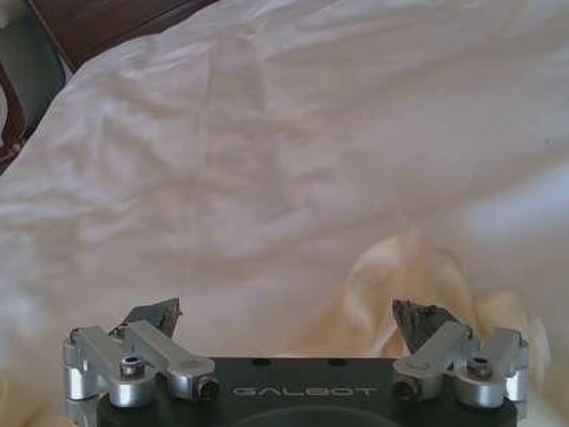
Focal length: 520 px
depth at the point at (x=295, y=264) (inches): 14.8
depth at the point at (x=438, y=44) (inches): 22.4
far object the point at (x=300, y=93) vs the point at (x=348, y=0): point at (x=348, y=0)
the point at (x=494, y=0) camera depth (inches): 24.0
